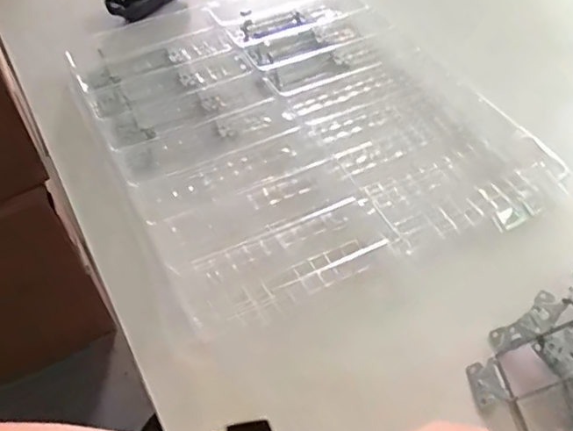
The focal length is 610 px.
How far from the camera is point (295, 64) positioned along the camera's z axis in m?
0.64

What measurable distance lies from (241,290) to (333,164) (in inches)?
6.02

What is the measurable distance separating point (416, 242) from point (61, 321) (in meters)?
0.91

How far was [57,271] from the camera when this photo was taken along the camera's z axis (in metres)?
1.12

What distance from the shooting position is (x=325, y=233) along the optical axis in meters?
0.50

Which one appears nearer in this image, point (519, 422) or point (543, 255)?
point (519, 422)

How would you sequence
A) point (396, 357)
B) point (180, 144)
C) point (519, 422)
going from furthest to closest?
point (180, 144) > point (396, 357) > point (519, 422)

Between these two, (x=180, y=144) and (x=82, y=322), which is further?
(x=82, y=322)

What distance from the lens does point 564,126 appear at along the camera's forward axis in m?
0.62

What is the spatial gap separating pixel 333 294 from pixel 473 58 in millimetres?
387

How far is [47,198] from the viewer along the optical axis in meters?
1.03

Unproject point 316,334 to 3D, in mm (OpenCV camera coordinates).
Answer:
(22, 89, 446)

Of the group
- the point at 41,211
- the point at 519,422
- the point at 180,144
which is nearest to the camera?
the point at 519,422

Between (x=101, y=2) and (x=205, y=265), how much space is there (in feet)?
1.47

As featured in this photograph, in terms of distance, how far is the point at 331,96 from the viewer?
60.9cm

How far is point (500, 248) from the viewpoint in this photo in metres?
0.47

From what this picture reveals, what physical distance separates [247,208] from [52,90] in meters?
0.31

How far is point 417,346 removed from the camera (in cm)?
42.6

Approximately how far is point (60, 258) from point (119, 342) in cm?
25.8

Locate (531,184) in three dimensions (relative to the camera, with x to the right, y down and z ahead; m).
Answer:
(0.205, -0.026, 0.500)

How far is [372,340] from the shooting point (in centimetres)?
43.6

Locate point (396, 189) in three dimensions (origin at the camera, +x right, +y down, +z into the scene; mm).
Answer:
(96, -23, 529)

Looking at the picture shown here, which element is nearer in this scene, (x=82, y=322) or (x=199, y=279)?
(x=199, y=279)
